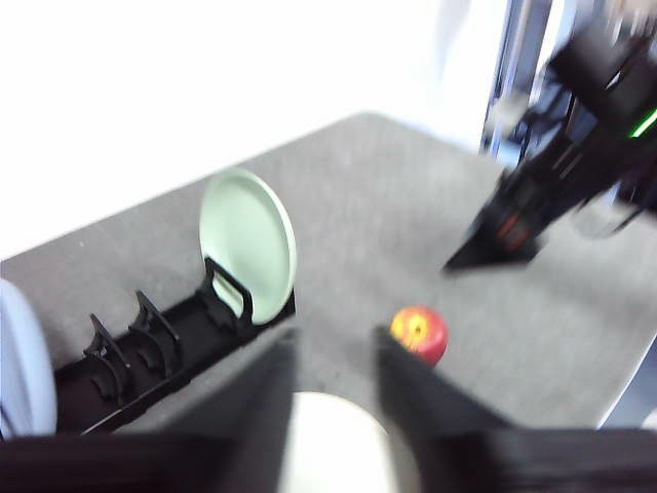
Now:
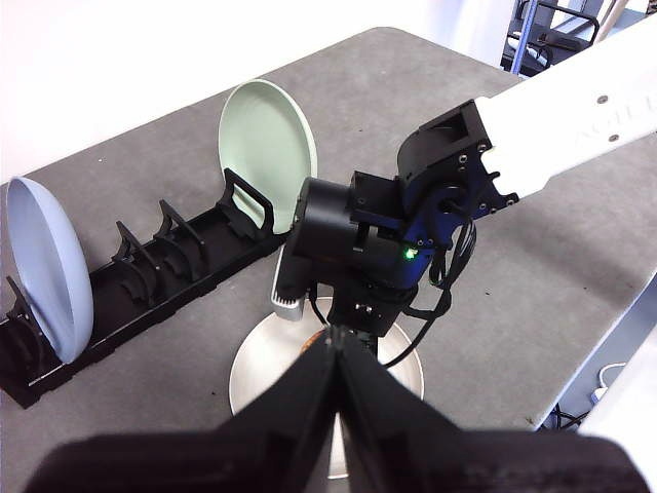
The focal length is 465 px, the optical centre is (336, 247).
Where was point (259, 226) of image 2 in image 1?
[238, 315]
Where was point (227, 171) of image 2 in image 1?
[207, 259]
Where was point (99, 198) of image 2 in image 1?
[76, 285]
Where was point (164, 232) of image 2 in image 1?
[140, 323]
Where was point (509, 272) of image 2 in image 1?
[493, 363]
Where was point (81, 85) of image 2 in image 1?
[67, 172]
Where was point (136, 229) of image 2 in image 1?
[111, 318]
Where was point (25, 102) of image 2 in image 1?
[8, 189]
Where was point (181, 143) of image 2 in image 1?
[164, 226]
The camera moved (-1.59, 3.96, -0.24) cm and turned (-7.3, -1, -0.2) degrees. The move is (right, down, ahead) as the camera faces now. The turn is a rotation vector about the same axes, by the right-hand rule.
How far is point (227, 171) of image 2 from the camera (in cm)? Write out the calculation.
Same point in image 1: (207, 259)
Lens distortion: small
With the camera's turn undone = (207, 259) rotated by (7.3, 1, 0.2) degrees = (215, 199)
Parallax in y = 199 − 171 = 28 px
Pixels from centre = 199 − 247 = -48 px
Depth = (focal length × move down − pixels from centre × move ahead) ÷ parallax = (465 × 3.96 − (-48) × (-0.24)) ÷ 28 = (1841.4 − 11.52) ÷ 28 = 1829.88 ÷ 28 = 65.4 cm
